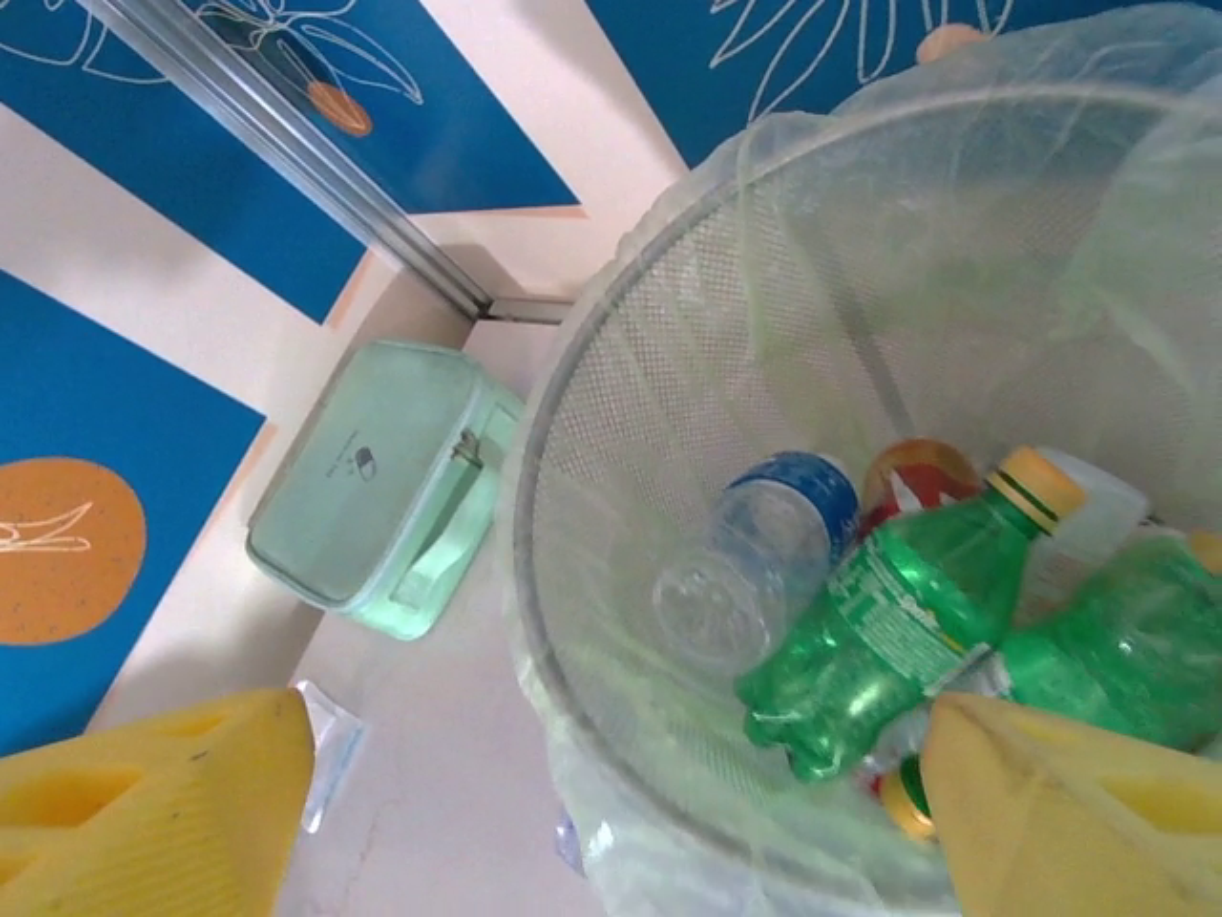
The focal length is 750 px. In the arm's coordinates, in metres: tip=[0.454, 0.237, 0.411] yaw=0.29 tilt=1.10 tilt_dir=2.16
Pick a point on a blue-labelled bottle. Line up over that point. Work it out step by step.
Blue-labelled bottle: pixel (764, 545)
Going straight down, the gripper lands at: (864, 823)
Error right in the picture ~ -0.045 m
Error up in the picture ~ 0.121 m
Picture right, in the arm's axes = (cos(yaw), sin(yaw)) = (cos(0.29), sin(0.29)) = (0.958, 0.286)
Picture up, in the arm's axes = (-sin(yaw), cos(yaw)) = (-0.286, 0.958)
Move = error right * picture right + error up * picture up = -0.045 * (0.958, 0.286) + 0.121 * (-0.286, 0.958) = (-0.078, 0.103) m
Target = tip + move = (0.454, 0.237) + (-0.078, 0.103) = (0.376, 0.340) m
Distance to move = sqrt((-0.078)**2 + 0.103**2) = 0.129 m
Lined up before the move (within 0.02 m)? 0.129 >= 0.02, so no
